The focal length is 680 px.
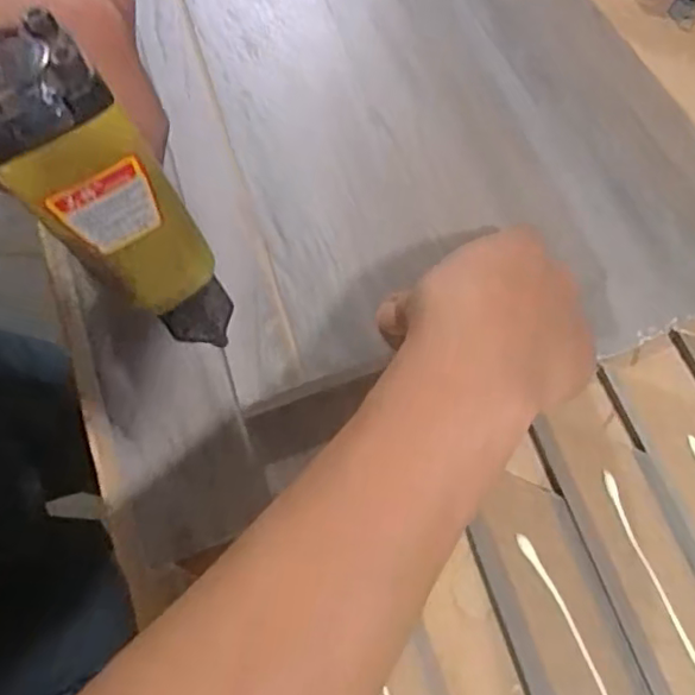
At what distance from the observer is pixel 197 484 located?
0.342 metres

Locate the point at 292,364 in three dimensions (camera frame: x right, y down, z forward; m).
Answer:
(-0.025, 0.007, 0.339)

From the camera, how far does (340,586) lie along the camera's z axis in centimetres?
18.8

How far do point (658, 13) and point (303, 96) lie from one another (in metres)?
0.255

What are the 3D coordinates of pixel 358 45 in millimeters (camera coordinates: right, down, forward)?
(8, -196, 425)

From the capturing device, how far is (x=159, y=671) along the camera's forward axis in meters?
0.183

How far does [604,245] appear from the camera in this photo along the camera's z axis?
35.4 centimetres

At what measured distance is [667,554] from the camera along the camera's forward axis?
0.965 ft

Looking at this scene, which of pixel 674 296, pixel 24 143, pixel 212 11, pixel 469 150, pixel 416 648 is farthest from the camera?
pixel 212 11

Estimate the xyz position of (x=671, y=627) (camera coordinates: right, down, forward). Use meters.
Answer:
(0.139, 0.119, 0.283)

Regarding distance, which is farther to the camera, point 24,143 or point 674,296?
point 674,296

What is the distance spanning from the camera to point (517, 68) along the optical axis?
41.3 cm

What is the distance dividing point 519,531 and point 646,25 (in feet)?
1.152

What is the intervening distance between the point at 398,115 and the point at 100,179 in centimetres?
22.7

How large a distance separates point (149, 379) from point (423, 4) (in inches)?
11.85

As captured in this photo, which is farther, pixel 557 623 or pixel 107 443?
pixel 107 443

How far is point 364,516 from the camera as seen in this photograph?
0.197 metres

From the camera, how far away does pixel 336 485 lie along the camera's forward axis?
20.4 cm

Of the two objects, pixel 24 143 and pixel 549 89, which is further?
pixel 549 89

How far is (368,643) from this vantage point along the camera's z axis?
0.613ft

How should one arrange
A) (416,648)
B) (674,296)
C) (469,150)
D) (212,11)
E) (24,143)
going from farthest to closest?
1. (212,11)
2. (469,150)
3. (674,296)
4. (416,648)
5. (24,143)

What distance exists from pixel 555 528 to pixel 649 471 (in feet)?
0.174

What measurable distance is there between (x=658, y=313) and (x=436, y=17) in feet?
0.816
